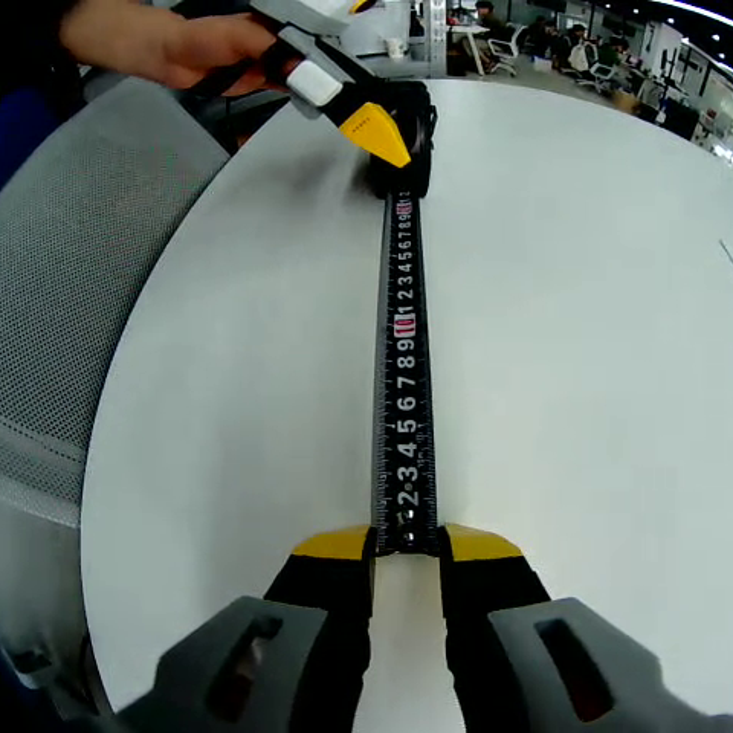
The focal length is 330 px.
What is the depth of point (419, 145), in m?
0.180
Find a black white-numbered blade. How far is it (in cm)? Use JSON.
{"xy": [405, 495], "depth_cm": 11.5}
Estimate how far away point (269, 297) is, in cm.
18.7
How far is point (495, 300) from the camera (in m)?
0.174
